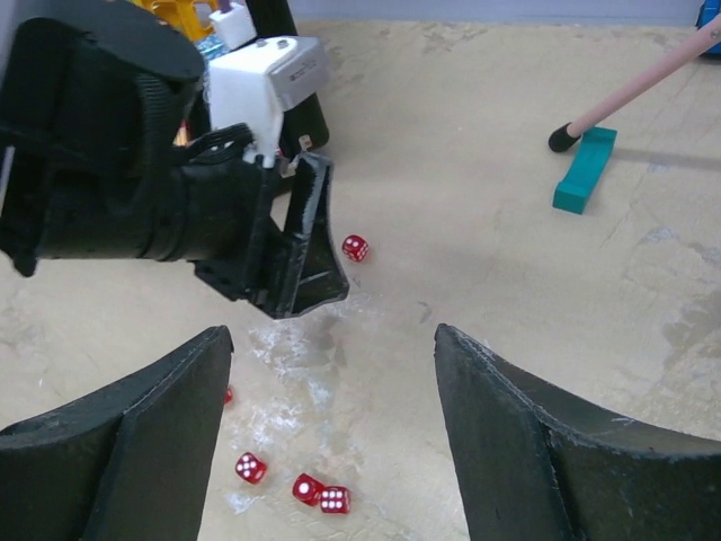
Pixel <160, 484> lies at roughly 3.4 inches from the camera.
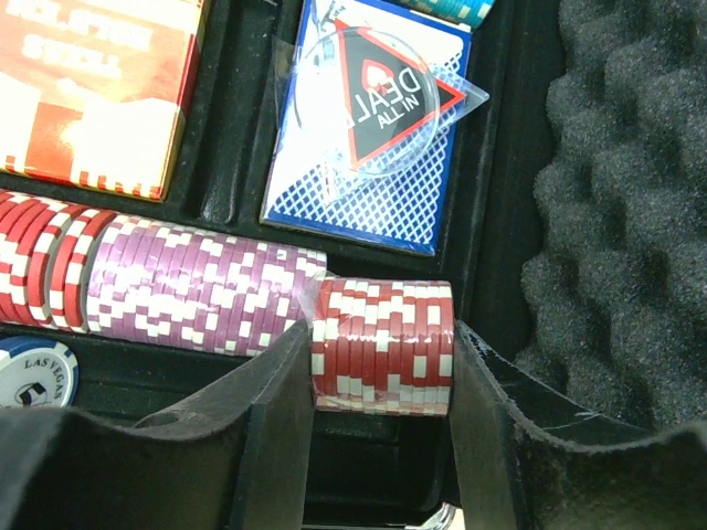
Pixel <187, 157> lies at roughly 6.8 inches from the camera.
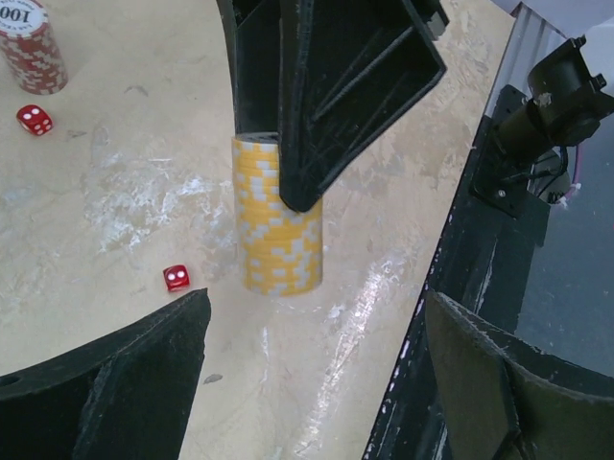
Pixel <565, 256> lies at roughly 18.8 inches from the camera.
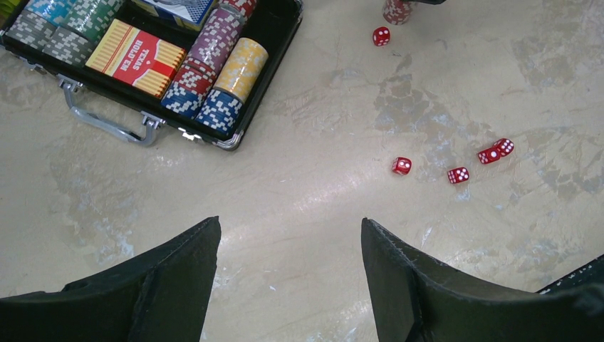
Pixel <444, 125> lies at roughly 15.6 inches from the camera.
